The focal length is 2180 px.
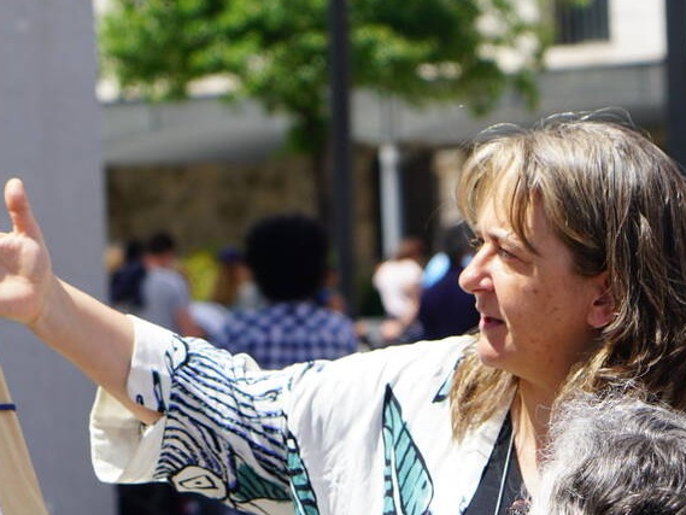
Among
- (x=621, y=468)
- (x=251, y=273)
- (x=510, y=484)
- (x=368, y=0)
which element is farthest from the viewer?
(x=368, y=0)

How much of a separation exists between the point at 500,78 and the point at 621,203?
23.1 m

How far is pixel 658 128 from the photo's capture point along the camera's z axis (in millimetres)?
31348

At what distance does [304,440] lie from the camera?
3.16 m

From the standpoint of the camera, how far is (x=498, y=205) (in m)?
3.02

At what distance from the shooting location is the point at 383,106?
31695 millimetres

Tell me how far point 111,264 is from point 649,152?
50.9 feet

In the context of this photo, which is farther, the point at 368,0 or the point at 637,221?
the point at 368,0

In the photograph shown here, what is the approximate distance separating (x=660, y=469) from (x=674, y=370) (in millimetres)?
548

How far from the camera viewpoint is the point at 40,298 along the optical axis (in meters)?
3.26

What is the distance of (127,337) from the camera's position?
127 inches

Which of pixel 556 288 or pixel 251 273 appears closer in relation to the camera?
pixel 556 288

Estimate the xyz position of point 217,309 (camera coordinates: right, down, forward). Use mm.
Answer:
(-993, 411, 17290)

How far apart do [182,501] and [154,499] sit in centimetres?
10

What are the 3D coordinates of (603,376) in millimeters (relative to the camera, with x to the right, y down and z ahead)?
(349, 160, 2919)

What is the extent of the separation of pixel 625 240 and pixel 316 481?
578 millimetres

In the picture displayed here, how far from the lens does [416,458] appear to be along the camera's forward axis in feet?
10.0

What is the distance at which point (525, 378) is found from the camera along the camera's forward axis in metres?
3.02

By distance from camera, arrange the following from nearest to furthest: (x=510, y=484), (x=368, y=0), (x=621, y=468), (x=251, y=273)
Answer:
(x=621, y=468) → (x=510, y=484) → (x=251, y=273) → (x=368, y=0)

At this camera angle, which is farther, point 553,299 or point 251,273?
point 251,273

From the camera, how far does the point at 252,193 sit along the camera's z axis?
37011 millimetres

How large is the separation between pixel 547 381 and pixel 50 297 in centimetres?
77

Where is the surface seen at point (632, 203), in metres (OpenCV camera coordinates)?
(0.39, -0.07, 2.97)
